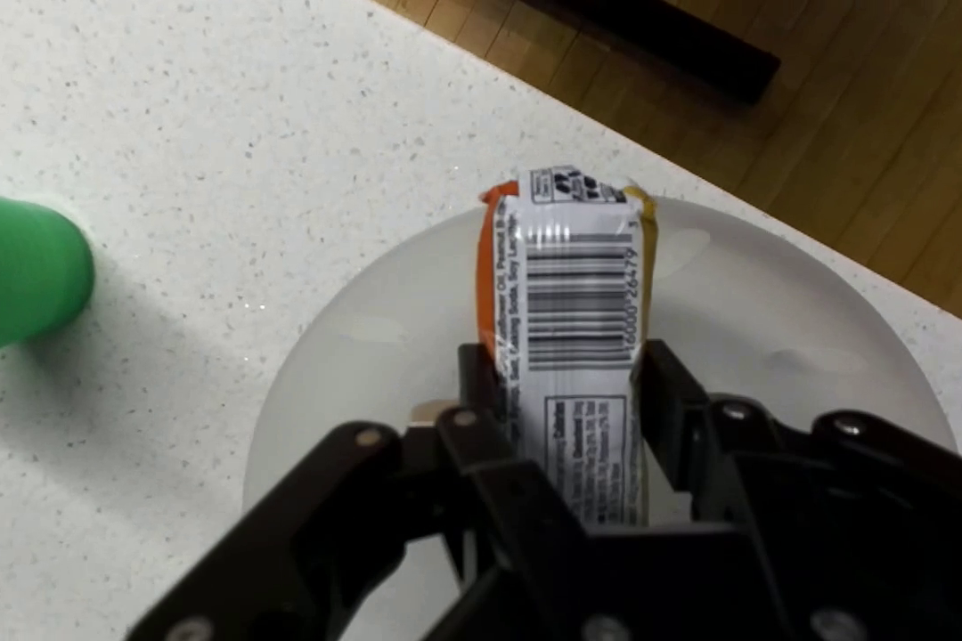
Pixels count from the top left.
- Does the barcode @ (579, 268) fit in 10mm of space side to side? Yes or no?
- No
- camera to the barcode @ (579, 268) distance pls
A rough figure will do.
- The depth is 157mm.
